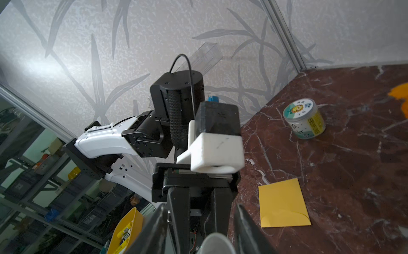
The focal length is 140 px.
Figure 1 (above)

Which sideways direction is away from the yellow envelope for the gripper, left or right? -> left
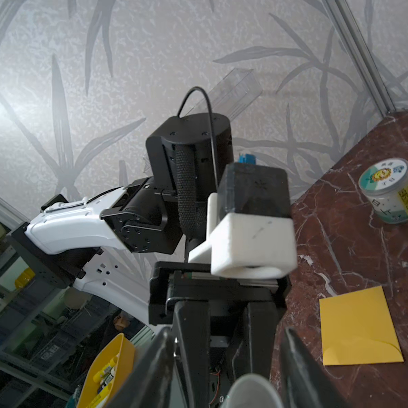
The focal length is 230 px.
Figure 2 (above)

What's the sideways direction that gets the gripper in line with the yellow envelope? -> right
